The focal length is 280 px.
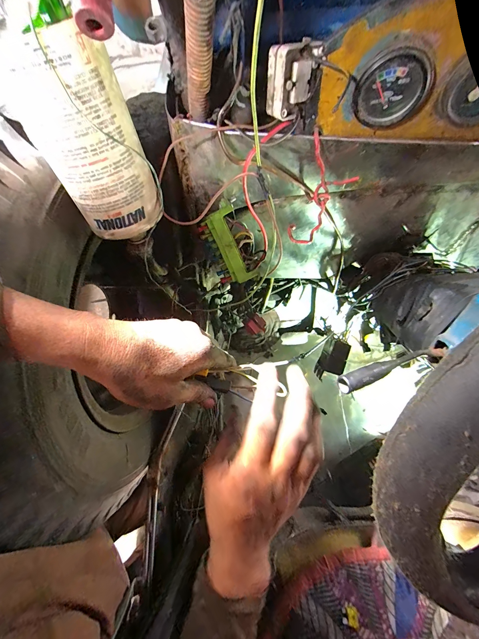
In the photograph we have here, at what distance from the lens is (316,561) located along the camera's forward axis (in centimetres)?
39.5

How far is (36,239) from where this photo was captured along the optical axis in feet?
0.912

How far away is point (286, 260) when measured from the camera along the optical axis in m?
0.475

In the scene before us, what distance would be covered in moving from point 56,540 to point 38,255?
1.148 ft

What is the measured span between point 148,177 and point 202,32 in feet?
0.409

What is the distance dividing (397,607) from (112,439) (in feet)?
1.489

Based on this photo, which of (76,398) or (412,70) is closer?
(412,70)

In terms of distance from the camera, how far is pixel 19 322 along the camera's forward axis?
0.595 feet

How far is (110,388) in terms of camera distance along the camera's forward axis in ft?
0.673

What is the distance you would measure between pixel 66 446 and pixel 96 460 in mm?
80

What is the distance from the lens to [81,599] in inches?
13.02

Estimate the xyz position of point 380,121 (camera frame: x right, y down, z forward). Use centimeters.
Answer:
(12.4, -17.4, 24.3)

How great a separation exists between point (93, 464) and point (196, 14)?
19.26 inches

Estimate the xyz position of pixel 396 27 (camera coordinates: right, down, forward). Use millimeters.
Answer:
(111, -207, 196)

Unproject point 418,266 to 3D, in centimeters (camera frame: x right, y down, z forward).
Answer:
(23.2, -6.9, 35.9)

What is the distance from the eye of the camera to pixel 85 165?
0.239 meters

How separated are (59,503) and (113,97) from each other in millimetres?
432

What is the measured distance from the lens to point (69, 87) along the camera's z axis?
0.200 meters

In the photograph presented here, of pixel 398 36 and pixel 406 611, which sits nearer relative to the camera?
pixel 398 36

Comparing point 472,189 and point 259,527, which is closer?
point 259,527

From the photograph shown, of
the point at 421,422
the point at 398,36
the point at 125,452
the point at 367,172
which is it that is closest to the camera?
the point at 421,422

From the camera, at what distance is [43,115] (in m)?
0.211

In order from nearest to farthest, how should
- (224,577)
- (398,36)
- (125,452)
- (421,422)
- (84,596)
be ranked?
(421,422)
(398,36)
(224,577)
(84,596)
(125,452)
